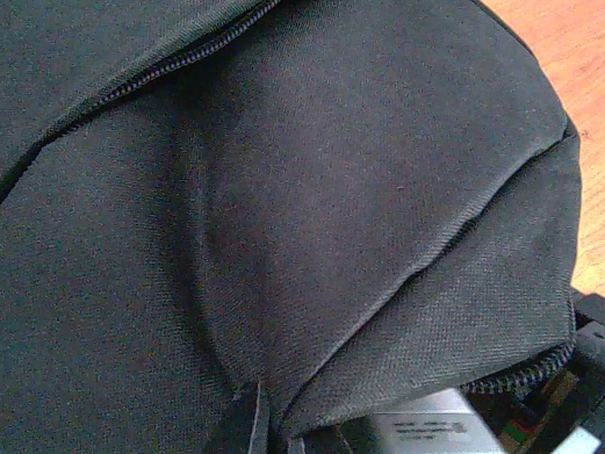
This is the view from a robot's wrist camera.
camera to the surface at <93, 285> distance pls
The camera is 15.5cm from the surface at <93, 285>.

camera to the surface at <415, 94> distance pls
The camera is 13.1cm from the surface at <415, 94>.

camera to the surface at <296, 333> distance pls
The camera is 9.0cm from the surface at <296, 333>.

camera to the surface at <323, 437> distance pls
The camera is 6.6cm from the surface at <323, 437>.

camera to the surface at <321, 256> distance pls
The camera is 10.1cm from the surface at <321, 256>.

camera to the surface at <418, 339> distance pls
The camera is 8.5cm from the surface at <418, 339>.

